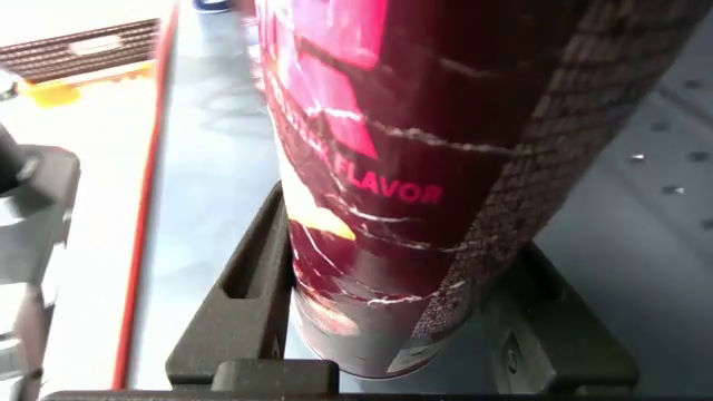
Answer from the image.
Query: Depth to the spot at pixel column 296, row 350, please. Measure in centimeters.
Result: roughly 16.8 cm
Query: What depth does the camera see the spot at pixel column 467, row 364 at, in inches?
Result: roughly 6.8 in
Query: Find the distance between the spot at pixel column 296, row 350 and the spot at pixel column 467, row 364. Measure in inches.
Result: roughly 3.2 in
